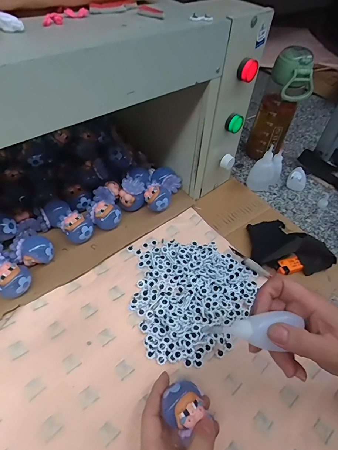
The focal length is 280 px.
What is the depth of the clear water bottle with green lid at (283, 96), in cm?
55.6
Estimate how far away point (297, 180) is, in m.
0.575
